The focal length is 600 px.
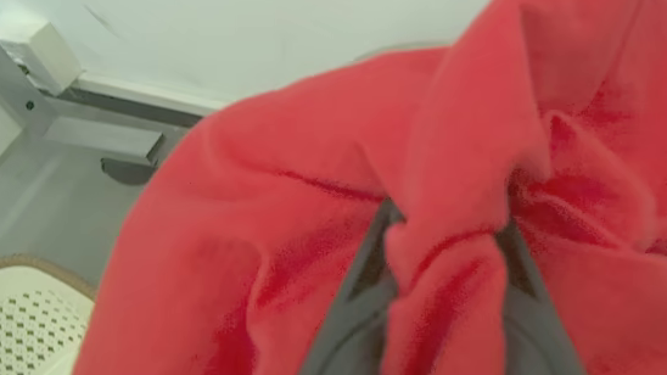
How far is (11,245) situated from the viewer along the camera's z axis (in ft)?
2.854

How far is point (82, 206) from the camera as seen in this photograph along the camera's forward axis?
2.927ft

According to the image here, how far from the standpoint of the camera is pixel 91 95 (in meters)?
0.898

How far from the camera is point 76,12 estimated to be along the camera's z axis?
79.7 cm

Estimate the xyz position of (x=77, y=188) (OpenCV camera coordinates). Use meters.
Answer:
(-0.364, 0.000, 0.912)

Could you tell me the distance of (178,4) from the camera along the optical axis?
69.5 cm

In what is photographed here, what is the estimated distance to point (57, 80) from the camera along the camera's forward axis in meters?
0.882

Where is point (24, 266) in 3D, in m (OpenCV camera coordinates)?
(-0.297, 0.077, 0.621)

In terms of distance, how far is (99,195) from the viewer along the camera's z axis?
0.897m

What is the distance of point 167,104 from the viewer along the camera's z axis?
0.852 m

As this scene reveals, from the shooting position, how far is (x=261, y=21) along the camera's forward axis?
25.74 inches

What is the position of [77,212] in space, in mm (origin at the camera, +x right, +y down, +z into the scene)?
(-355, 35, 889)
